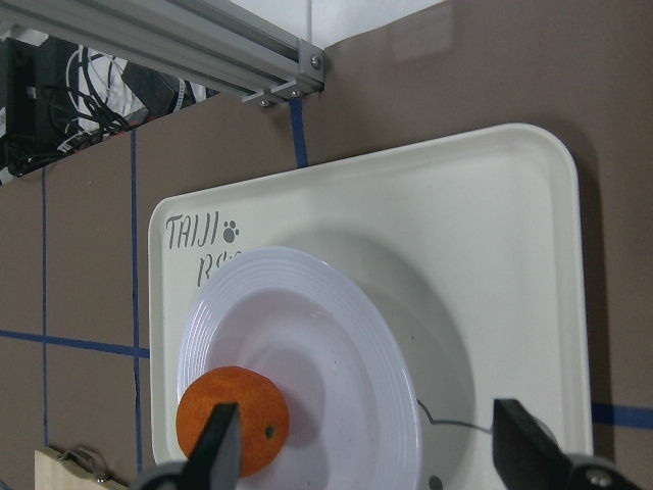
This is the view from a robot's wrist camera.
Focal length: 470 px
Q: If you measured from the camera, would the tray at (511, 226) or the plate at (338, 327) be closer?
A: the tray
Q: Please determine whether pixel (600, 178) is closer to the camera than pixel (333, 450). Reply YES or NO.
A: YES
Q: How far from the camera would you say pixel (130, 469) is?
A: 50.0 cm
